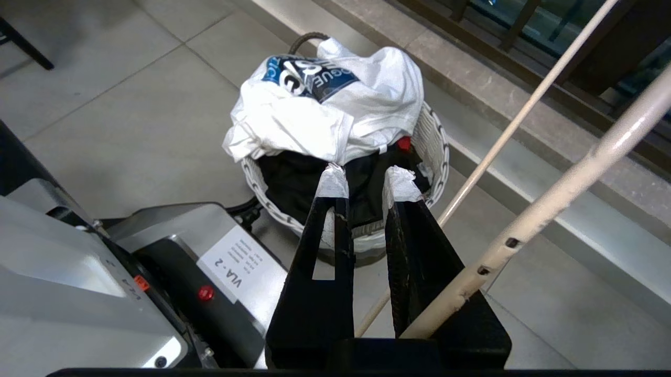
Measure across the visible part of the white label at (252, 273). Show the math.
Actual size ≈ 9.7 cm
Edges: (228, 298), (270, 256)
Apparent size = sqrt((270 - 228)^2 + (298 - 256)^2) = 59 px
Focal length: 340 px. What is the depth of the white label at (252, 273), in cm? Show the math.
Depth = focal length * actual size / apparent size = 340 * 9.7 / 59 = 55.9 cm
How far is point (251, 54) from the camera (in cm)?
111.7
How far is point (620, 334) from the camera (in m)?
0.812
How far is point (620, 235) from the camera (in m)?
0.748
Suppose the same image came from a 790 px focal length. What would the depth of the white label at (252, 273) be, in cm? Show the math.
Depth = focal length * actual size / apparent size = 790 * 9.7 / 59 = 129.9 cm
